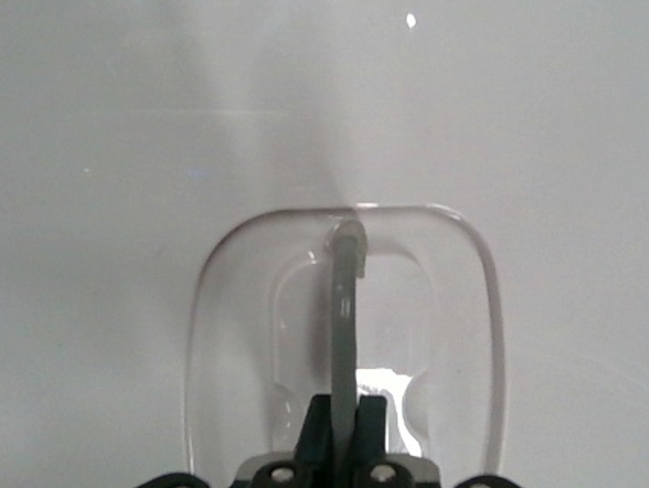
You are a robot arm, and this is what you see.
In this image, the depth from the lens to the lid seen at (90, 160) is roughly 16 cm.
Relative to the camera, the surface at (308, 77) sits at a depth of 16 cm.
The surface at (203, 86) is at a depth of 16 cm.
